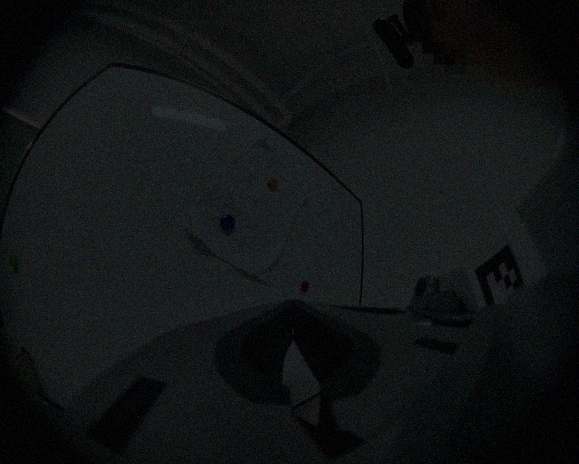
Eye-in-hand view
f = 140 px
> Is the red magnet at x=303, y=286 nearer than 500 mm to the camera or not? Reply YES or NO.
YES
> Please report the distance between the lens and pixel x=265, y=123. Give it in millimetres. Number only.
357
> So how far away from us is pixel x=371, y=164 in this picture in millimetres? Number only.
952
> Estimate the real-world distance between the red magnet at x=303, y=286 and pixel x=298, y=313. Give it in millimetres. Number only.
262
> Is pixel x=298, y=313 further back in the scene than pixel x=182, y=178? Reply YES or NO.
NO
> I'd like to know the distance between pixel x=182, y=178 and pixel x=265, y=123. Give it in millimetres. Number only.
308
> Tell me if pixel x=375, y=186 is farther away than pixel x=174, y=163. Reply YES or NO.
YES
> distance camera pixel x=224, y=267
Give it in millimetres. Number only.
239
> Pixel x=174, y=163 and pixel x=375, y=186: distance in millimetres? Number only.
1120
